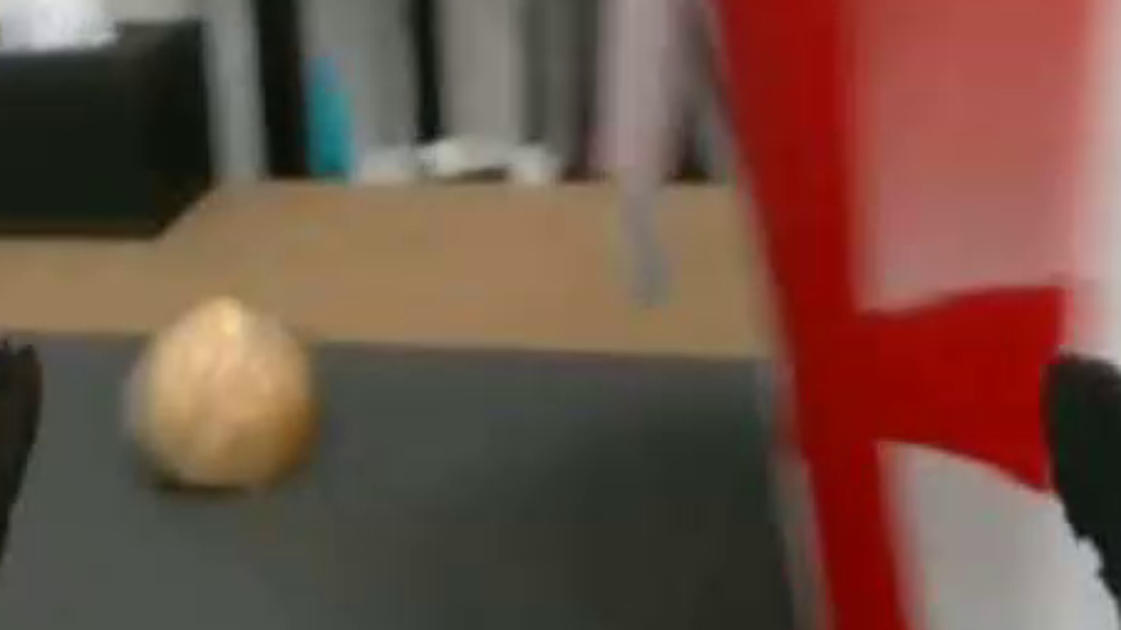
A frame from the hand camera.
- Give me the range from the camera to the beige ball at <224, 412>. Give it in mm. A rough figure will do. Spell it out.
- five hundred thirty-seven millimetres
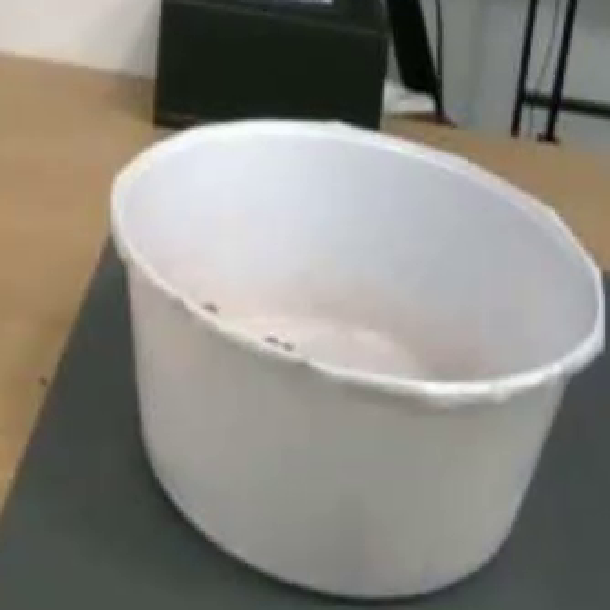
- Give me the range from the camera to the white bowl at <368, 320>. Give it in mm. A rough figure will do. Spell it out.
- five hundred eleven millimetres
